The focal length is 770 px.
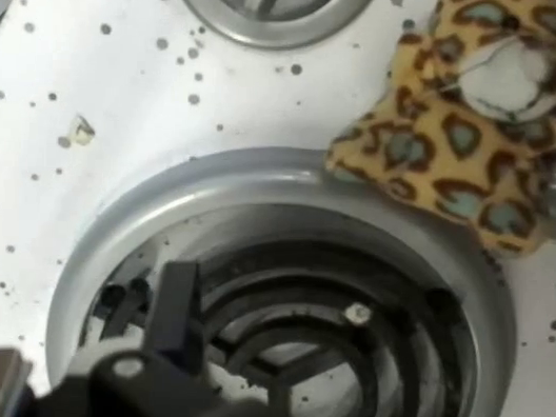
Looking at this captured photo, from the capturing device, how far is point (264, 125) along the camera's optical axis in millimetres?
197

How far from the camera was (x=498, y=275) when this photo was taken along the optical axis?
212 millimetres

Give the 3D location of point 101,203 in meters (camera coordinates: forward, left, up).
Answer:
(0.208, 0.047, 0.001)

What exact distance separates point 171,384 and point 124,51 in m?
0.105

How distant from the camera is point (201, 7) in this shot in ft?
0.595

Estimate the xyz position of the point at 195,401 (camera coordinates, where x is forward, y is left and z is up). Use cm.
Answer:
(10.7, 1.1, -2.7)

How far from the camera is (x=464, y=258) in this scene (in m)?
0.201

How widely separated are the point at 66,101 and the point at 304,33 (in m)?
0.063

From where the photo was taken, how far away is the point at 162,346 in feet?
0.393

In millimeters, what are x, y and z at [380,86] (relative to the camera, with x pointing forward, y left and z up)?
(190, -25, 30)

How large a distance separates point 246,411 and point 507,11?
0.370ft

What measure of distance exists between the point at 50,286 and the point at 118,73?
66 mm

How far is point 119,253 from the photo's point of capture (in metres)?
0.202

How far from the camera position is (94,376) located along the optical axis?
0.373ft

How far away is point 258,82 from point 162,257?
53 millimetres

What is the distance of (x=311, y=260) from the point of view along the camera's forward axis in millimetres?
196

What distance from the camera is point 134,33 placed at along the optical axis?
0.189 meters
